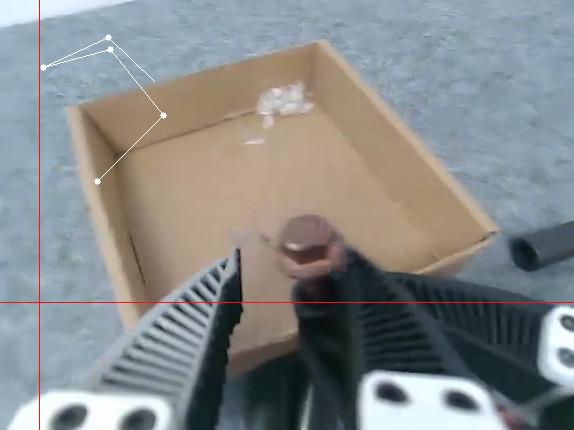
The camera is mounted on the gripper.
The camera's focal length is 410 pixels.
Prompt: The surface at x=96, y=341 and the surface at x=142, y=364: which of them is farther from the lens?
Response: the surface at x=96, y=341

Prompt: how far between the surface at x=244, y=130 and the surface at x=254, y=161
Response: approximately 2.8 centimetres

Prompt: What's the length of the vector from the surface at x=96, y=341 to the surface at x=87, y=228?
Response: approximately 5.7 centimetres

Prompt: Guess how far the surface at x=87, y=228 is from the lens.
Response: approximately 20.3 centimetres

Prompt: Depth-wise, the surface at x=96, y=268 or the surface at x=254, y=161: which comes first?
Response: the surface at x=96, y=268

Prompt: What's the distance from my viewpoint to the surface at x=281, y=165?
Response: approximately 25.3 centimetres

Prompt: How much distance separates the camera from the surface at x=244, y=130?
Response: approximately 26.9 centimetres

